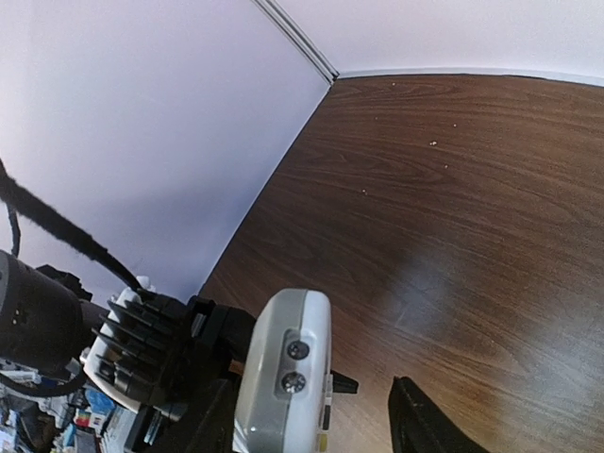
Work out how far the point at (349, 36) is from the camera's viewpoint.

About 25.6 inches.

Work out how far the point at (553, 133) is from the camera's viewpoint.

About 13.6 inches.

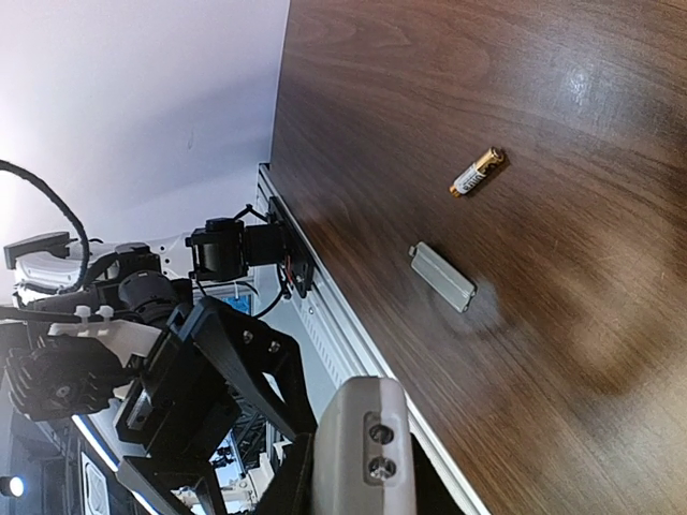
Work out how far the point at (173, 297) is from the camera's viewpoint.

About 9.4 inches.

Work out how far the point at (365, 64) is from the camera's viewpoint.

About 12.2 inches.

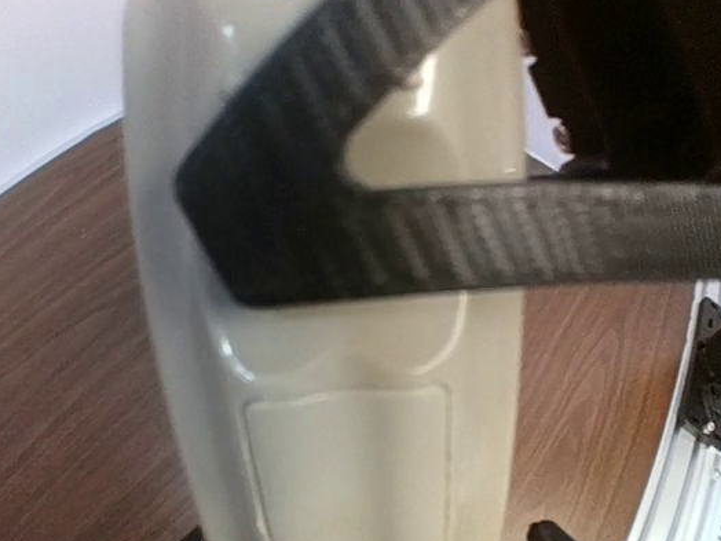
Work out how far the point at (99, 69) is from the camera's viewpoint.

About 19.5 inches.

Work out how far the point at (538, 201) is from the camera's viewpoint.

About 1.5 inches.

